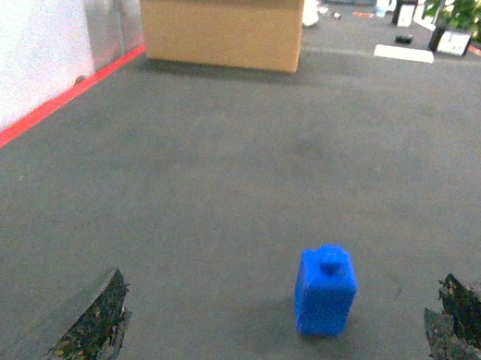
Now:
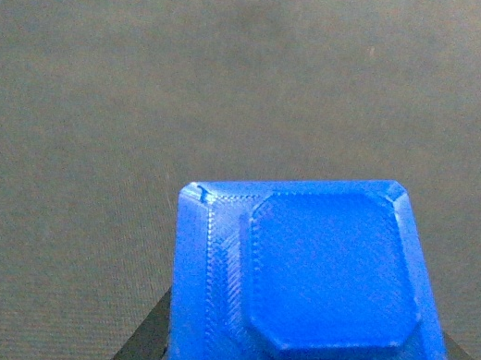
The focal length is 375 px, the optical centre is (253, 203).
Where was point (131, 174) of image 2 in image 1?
[247, 229]
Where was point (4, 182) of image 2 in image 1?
[184, 230]
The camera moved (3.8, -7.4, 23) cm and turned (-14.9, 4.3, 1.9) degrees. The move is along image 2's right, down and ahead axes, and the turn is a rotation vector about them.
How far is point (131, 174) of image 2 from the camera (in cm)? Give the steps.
Match in image 1: (247, 229)
Lens distortion: small
With the camera's turn undone = (247, 229) rotated by (14.9, -4.3, -1.9) degrees = (218, 131)
Disparity in x = 218 − 131 = 87 px
Pixels from centre = 218 − 253 = -35 px
Depth = (focal length × move right − pixels from centre × move ahead) ÷ disparity = (375 × 3.8 − (-35) × 23) ÷ 87 = (1425 − (-805)) ÷ 87 = 2230 ÷ 87 = 25.6 cm
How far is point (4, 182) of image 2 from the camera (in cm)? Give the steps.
Match in image 1: (184, 230)
Lens distortion: small
With the camera's turn undone = (184, 230) rotated by (14.9, -4.3, -1.9) degrees = (152, 134)
Disparity in x = 152 − 4 = 148 px
Pixels from centre = 152 − 253 = -101 px
Depth = (focal length × move right − pixels from centre × move ahead) ÷ disparity = (375 × 3.8 − (-101) × 23) ÷ 148 = (1425 − (-2323)) ÷ 148 = 3748 ÷ 148 = 25.3 cm
